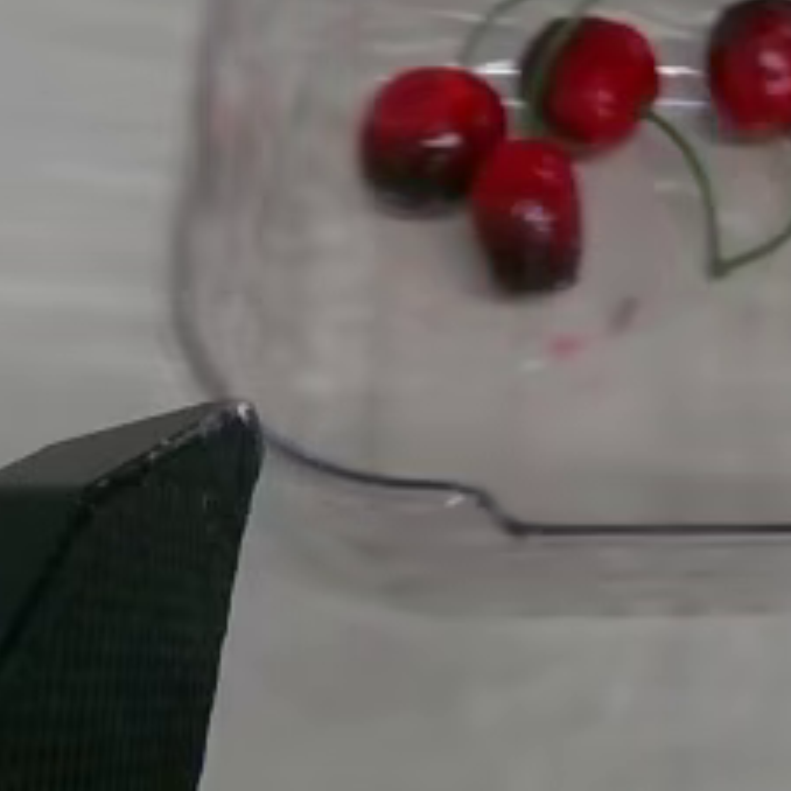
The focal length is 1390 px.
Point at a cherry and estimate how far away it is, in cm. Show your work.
Position in the image: (432, 127)
Edge pixels: (362, 138), (502, 138)
Apparent span = 502 - 362 = 140 px
Physical span ≈ 2.9 cm
Distance = focal length * physical span / apparent span = 1390 * 2.9 / 140 = 28.8 cm
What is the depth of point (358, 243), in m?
0.296
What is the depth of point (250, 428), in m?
0.098
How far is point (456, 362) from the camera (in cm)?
28.6
